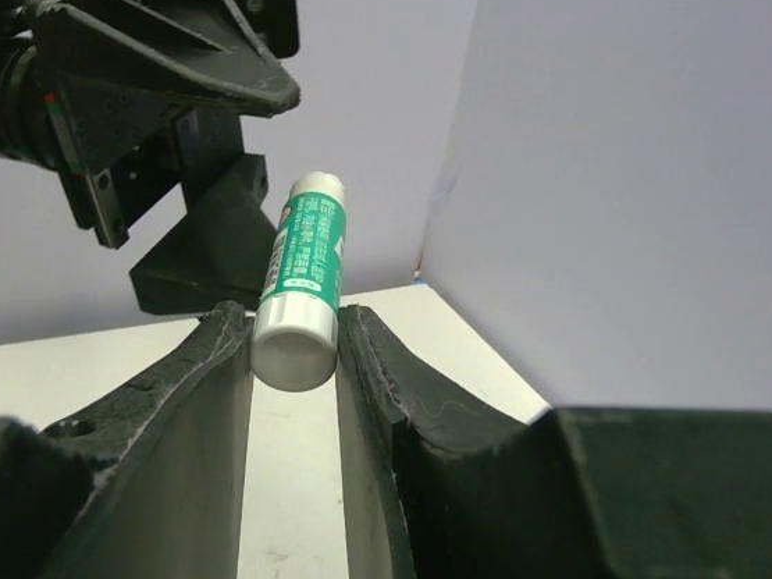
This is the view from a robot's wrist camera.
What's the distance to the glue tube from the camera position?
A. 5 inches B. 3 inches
A
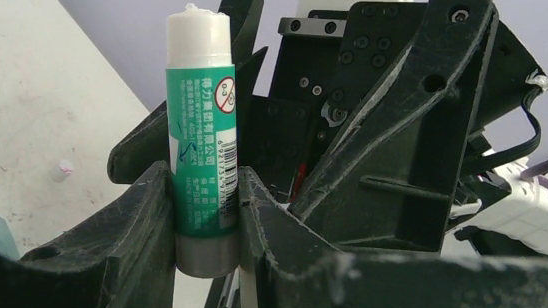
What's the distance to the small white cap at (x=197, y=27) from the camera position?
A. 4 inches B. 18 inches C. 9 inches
A
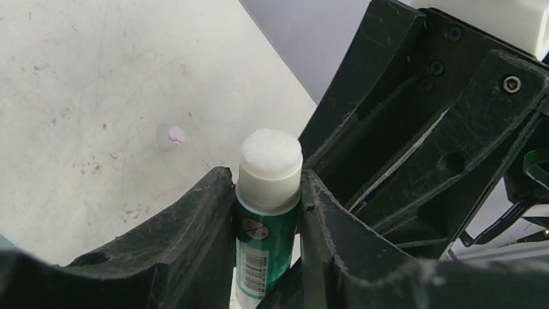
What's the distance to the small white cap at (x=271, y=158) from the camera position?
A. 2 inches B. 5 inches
B
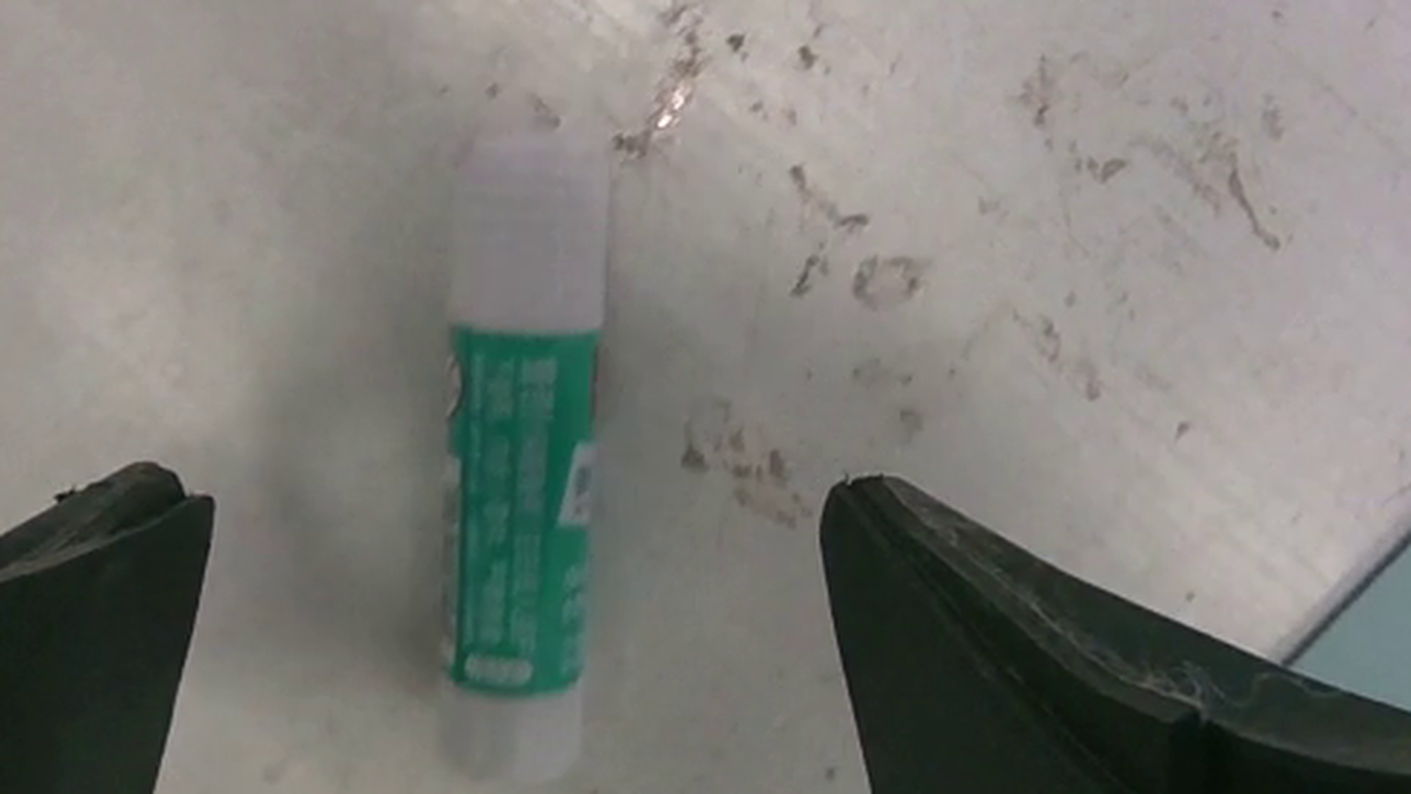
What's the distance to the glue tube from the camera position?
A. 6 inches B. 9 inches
A
